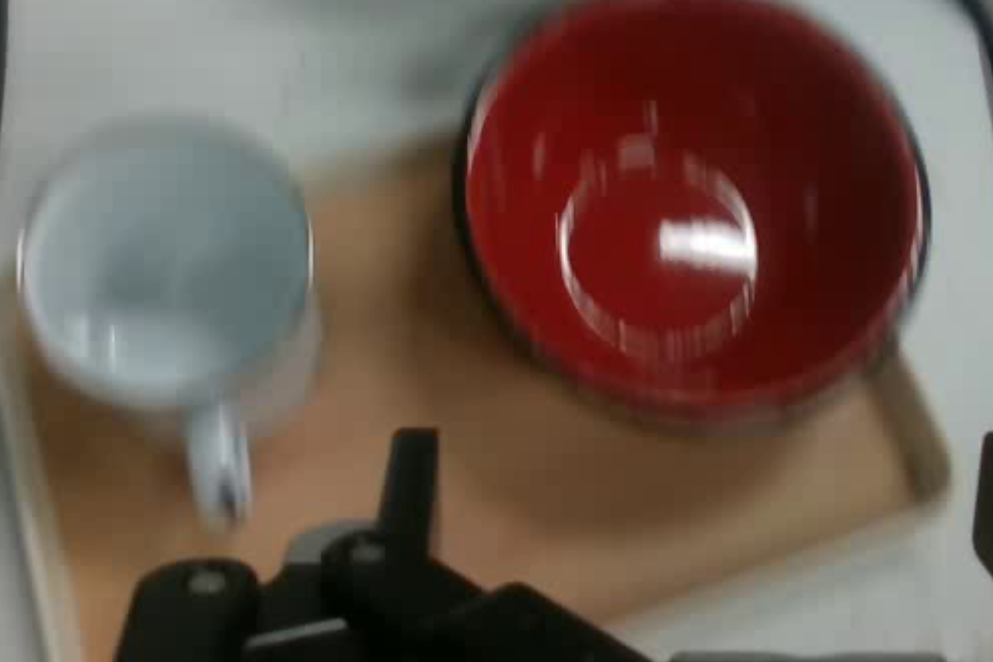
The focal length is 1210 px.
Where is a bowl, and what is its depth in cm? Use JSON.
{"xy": [689, 193], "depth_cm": 45.6}
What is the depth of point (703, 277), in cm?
44.5
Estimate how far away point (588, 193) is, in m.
0.454
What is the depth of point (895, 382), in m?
0.443
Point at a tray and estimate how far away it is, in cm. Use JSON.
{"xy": [460, 466], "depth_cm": 42.5}
